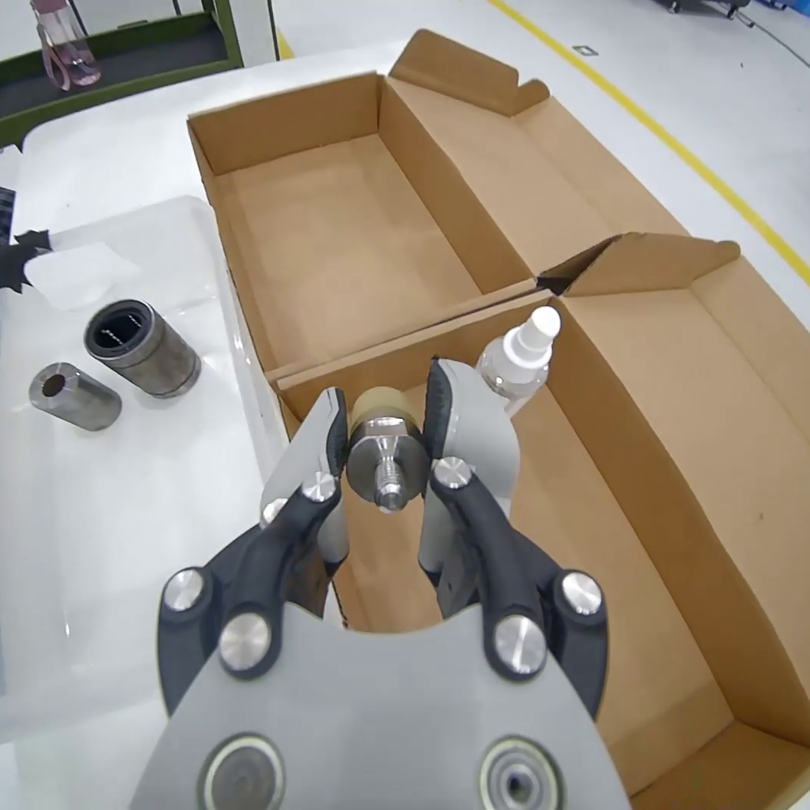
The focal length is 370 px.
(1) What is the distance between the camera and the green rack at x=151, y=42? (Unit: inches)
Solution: 33.9 inches
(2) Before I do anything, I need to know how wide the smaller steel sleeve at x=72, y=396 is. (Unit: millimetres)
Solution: 39 millimetres
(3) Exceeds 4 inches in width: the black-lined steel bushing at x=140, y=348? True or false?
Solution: false
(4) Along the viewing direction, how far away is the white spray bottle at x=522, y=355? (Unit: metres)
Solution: 0.187 metres
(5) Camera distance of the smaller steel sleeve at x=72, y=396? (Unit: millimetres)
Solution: 256 millimetres
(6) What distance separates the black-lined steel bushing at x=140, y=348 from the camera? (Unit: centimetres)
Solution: 24.7 centimetres
